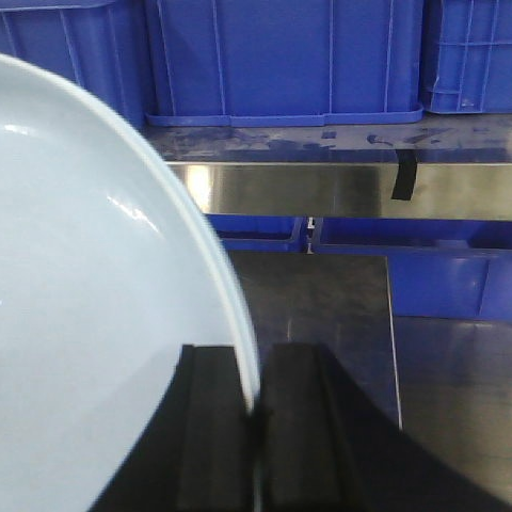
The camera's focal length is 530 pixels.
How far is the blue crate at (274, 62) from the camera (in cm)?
65.8
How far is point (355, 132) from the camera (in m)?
0.62
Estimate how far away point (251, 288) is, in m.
0.52
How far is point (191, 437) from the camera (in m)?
0.08
